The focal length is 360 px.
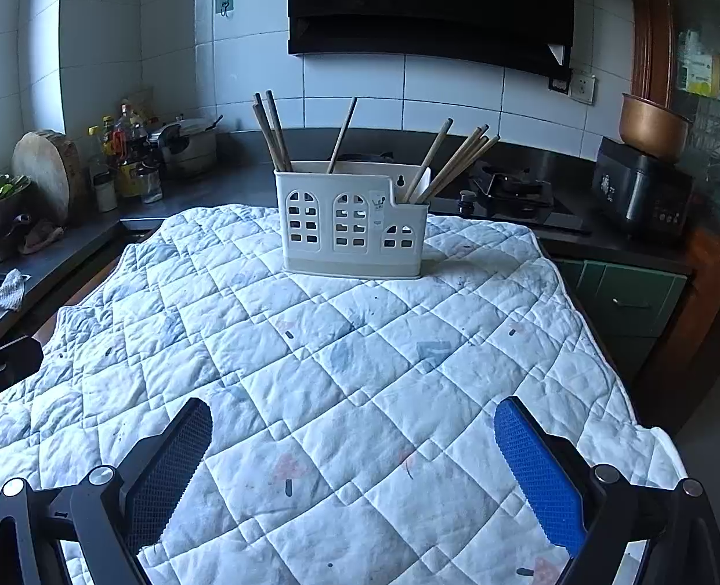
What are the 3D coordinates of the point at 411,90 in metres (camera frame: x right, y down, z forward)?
(0.170, -0.654, 1.017)

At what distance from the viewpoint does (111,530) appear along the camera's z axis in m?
0.045

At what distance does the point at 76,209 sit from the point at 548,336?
1.094 m

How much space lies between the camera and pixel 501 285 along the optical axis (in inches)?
18.65

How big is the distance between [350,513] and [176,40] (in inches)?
57.11

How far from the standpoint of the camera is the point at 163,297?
1.428 feet

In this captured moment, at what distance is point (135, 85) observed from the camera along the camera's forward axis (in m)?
0.980

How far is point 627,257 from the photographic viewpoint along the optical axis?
68.6 centimetres

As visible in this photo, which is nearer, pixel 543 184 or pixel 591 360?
pixel 591 360

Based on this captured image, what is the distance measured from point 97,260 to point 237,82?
76.5cm

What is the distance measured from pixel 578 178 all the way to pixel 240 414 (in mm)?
1292

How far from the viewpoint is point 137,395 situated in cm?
29.0

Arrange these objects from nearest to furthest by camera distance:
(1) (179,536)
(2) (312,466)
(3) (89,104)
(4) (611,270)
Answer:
(1) (179,536)
(2) (312,466)
(4) (611,270)
(3) (89,104)

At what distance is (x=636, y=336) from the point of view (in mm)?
791

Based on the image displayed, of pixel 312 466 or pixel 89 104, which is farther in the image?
pixel 89 104

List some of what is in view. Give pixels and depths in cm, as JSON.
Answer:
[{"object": "dark countertop", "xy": [576, 238], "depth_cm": 71.0}, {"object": "quilted cloth", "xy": [329, 371], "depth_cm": 33.7}, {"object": "white caddy", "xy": [353, 223], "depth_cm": 44.0}]

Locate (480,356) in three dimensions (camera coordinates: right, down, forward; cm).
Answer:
(12.7, 6.6, 35.6)

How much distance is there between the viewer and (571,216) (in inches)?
32.22
